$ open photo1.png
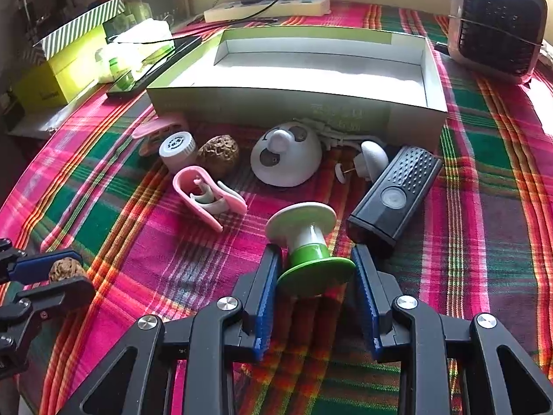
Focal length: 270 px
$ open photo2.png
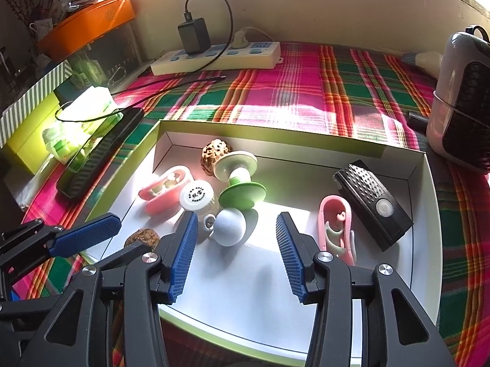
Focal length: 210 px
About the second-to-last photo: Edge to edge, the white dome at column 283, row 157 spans forty-five millimetres.
